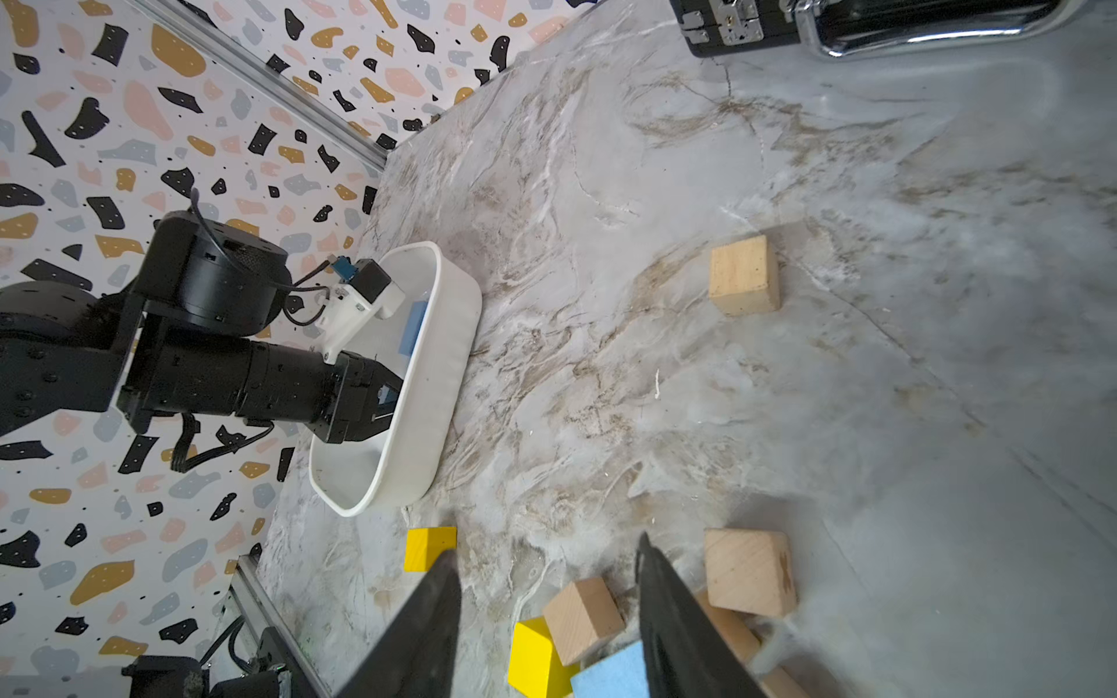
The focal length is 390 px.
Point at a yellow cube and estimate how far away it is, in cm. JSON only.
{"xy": [428, 541], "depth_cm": 31.3}
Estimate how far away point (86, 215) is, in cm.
53.7
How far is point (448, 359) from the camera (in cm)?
36.6
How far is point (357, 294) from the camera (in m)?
0.342
